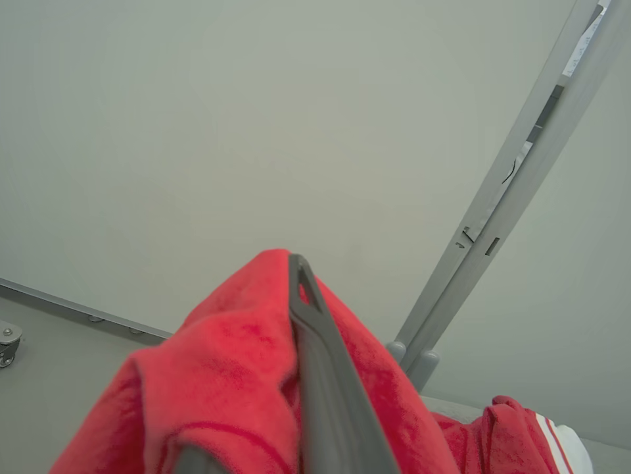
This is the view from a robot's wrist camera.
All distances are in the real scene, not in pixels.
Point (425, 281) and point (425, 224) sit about 11.4 cm from each other.
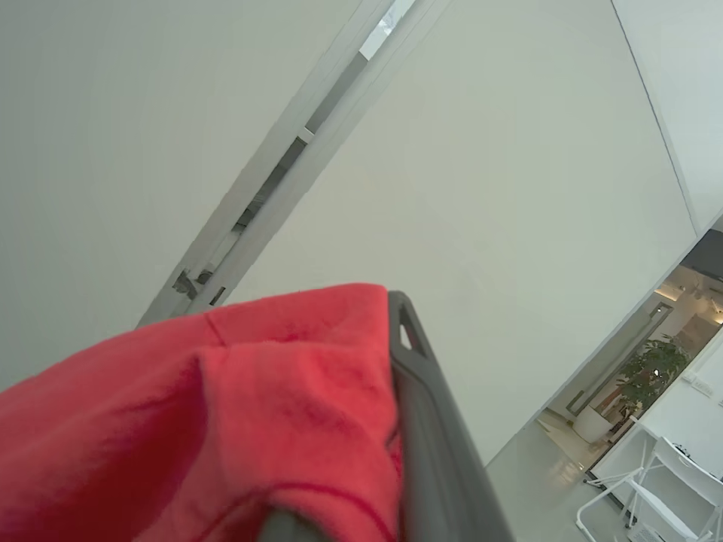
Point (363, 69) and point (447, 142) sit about 18.1 cm from each other.
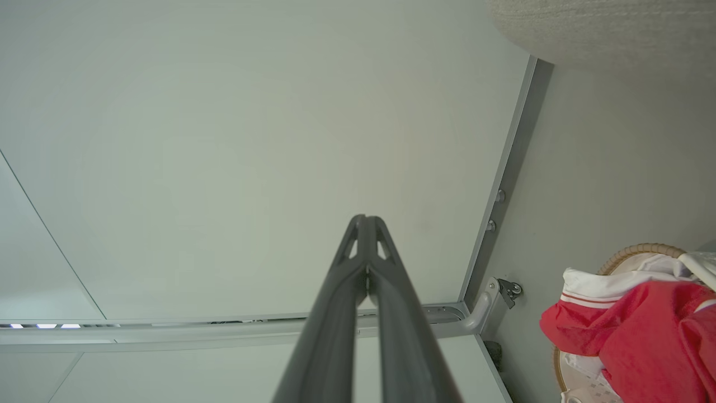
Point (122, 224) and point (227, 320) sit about 43.1 cm from each other.
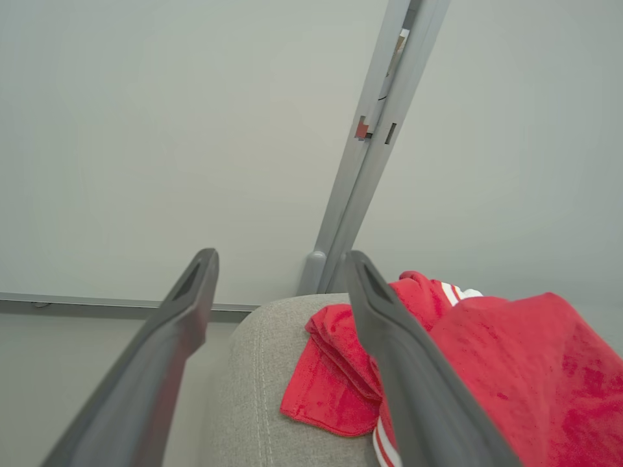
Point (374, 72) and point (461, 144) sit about 21.0 cm from each other.
